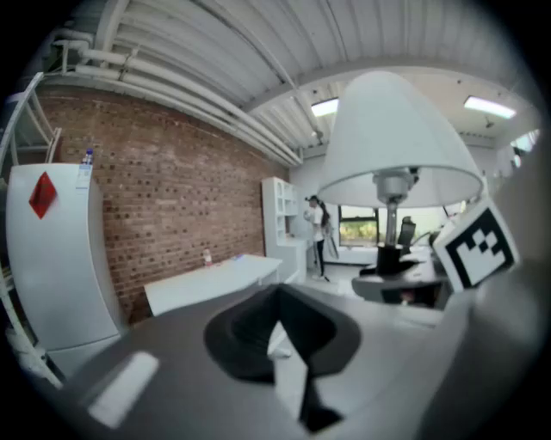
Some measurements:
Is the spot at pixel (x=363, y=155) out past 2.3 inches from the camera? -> Yes
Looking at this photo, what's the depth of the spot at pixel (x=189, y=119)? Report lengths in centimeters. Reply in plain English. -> The camera sees the spot at pixel (x=189, y=119) at a depth of 116.7 centimeters.
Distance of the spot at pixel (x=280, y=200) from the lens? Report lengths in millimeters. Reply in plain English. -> From the lens, the spot at pixel (x=280, y=200) is about 2295 millimeters away.
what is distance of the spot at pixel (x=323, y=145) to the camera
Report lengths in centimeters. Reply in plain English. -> The distance between the lens and the spot at pixel (x=323, y=145) is 280.4 centimeters.
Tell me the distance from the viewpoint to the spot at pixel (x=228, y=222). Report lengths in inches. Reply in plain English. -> The estimated depth of the spot at pixel (x=228, y=222) from the camera is 66.7 inches.
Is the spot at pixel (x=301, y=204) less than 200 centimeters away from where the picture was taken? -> No
